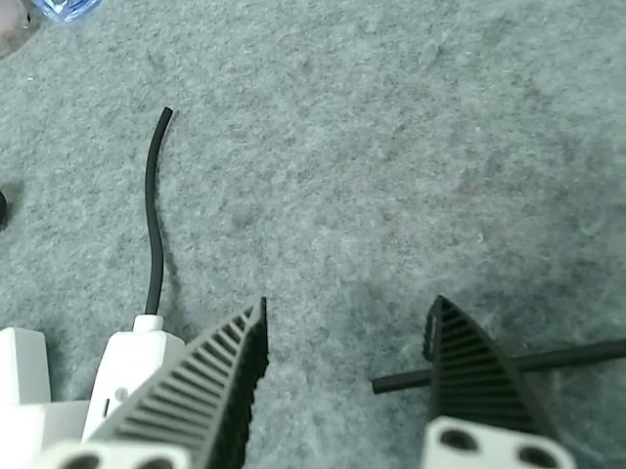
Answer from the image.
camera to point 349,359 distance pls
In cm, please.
16.7
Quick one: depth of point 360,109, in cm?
21.5
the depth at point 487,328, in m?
0.156
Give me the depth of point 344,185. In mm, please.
200
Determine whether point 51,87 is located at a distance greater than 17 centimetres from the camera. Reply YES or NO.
YES.
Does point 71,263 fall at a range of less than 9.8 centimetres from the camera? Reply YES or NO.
NO.
